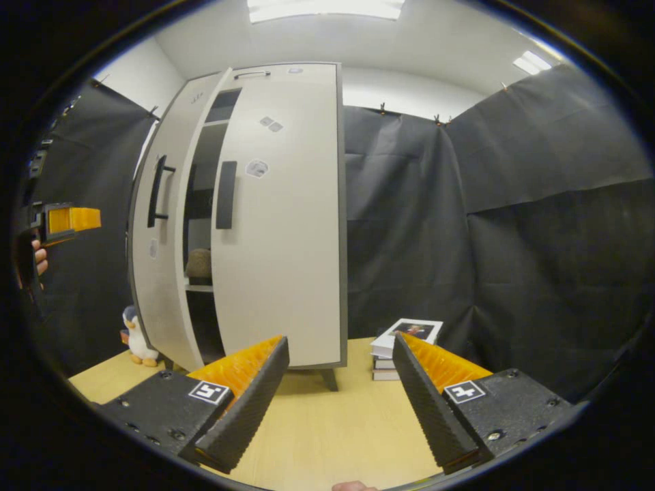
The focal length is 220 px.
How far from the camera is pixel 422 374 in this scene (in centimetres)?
7.9

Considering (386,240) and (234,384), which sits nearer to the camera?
(234,384)

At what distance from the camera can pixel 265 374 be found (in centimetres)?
9.2

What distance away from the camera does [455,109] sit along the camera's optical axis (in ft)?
3.424

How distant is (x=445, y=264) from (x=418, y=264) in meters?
0.139

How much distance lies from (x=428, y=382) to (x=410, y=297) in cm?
90.0

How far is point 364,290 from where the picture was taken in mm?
876

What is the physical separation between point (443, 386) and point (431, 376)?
1.2 cm

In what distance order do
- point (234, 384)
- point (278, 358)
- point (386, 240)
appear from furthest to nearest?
point (386, 240) → point (278, 358) → point (234, 384)

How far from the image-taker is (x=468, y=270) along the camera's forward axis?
2.938ft

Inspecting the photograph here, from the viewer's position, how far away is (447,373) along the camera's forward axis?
7.6cm

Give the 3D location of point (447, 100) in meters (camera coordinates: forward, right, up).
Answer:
(1.054, 0.849, 1.208)

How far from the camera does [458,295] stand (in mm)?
901

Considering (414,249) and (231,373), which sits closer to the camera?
(231,373)

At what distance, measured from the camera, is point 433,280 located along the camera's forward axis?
89.8 centimetres

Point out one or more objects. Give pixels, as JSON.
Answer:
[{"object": "brown shoe", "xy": [198, 264]}, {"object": "wooden floor", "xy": [323, 436]}, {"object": "white shoe cabinet", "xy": [282, 82]}, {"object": "penguin toy", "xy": [135, 337]}]

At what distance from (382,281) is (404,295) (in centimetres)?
12.8

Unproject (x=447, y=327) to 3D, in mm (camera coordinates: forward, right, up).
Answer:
(897, 596, -463)
